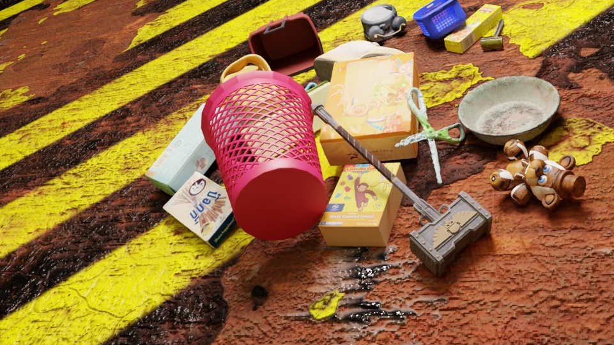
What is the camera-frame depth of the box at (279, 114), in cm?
105.6
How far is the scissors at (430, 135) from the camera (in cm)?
87.9
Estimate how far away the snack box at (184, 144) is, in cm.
105.0
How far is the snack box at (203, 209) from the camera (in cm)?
93.9
